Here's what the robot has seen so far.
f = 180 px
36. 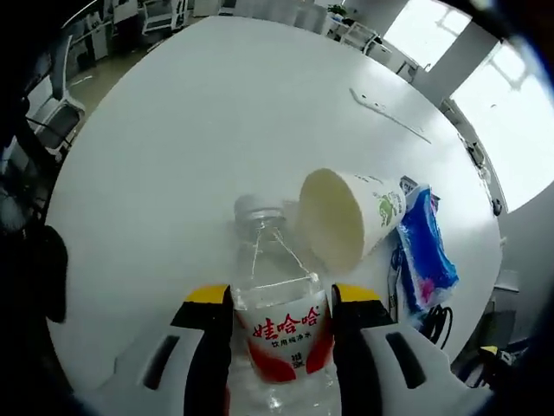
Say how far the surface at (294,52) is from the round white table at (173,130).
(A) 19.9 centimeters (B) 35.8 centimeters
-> B
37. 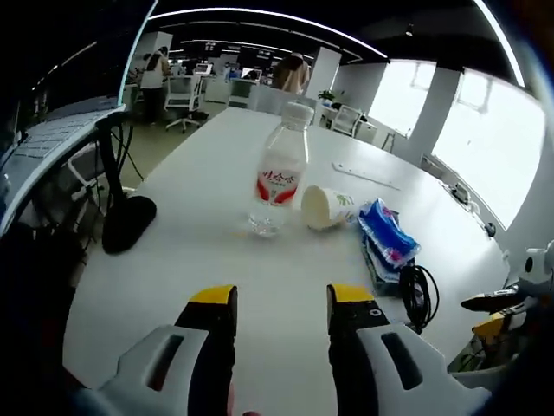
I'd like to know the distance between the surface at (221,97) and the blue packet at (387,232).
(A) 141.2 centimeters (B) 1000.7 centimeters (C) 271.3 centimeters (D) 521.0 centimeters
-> D
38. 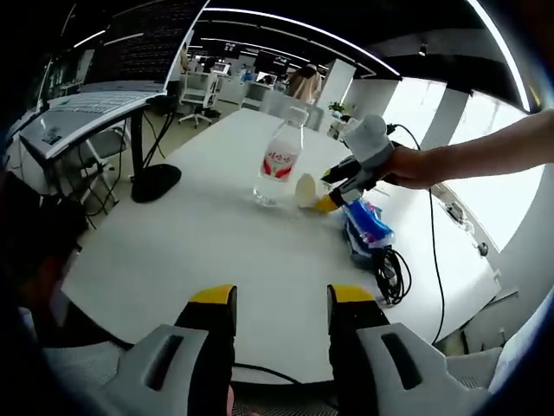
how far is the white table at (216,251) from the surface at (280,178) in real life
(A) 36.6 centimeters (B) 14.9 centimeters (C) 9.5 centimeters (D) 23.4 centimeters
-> B
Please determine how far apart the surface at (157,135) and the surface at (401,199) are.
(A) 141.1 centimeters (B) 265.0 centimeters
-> B
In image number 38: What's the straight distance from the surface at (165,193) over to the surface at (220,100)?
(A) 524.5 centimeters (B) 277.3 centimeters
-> A
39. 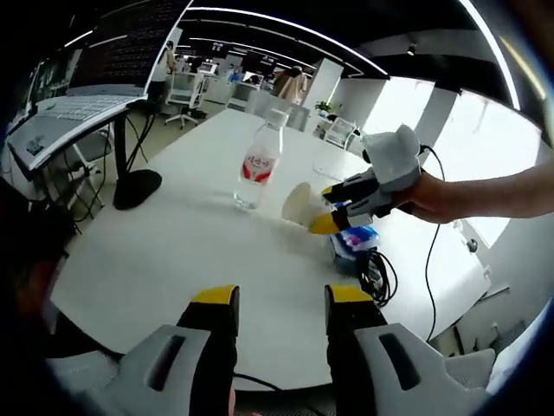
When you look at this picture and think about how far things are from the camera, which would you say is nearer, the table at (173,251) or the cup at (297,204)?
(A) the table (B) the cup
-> A
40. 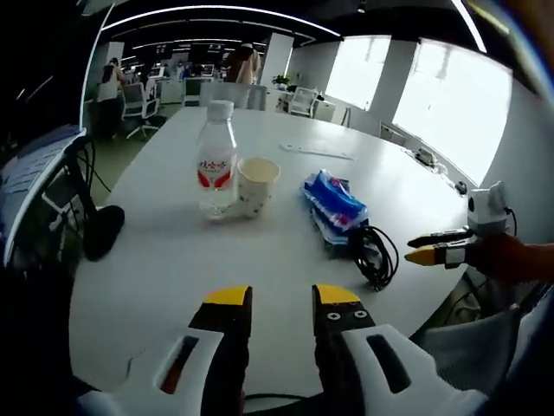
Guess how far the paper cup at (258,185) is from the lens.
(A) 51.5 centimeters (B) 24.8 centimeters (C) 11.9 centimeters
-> B
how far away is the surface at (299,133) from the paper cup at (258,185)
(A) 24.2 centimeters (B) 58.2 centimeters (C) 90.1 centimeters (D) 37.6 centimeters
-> B
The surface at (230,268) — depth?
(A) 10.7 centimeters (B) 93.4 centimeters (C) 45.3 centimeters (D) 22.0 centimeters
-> D
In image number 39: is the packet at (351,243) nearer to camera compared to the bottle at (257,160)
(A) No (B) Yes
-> A
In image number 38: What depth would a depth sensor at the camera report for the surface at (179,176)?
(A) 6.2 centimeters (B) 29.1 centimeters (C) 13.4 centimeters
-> B
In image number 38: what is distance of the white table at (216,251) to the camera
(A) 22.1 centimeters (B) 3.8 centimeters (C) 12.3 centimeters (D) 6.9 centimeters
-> A
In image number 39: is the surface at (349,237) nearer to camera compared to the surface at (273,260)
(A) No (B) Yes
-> A
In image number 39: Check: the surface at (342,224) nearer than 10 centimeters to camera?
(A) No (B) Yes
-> A
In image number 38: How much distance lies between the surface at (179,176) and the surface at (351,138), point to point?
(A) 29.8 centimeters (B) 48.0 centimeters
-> A
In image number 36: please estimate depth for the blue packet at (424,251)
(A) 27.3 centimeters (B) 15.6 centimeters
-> B
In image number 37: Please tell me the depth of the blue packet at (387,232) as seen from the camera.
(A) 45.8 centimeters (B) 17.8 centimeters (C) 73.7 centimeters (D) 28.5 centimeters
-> D
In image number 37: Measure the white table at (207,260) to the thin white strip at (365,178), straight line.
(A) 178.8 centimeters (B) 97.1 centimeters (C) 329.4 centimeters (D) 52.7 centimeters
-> D
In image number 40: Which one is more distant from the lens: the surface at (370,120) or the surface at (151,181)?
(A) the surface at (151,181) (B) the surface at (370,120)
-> B
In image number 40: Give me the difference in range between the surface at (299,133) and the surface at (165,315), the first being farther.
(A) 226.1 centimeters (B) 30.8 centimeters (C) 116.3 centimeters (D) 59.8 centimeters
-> D
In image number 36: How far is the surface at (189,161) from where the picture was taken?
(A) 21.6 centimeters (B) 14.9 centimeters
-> B
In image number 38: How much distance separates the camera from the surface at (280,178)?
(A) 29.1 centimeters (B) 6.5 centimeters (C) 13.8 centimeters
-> A
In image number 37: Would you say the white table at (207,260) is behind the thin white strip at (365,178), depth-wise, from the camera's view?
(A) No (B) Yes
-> A
